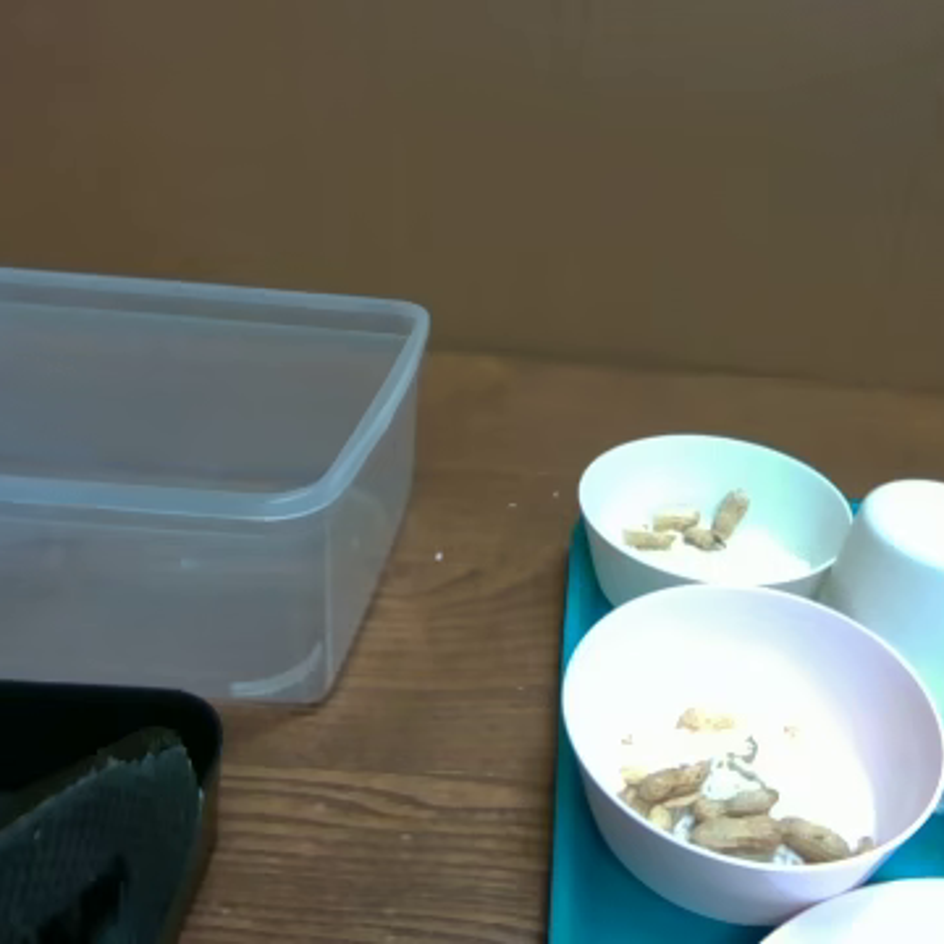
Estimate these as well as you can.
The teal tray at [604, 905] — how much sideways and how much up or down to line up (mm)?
right by 1; down by 154
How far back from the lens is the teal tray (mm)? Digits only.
252
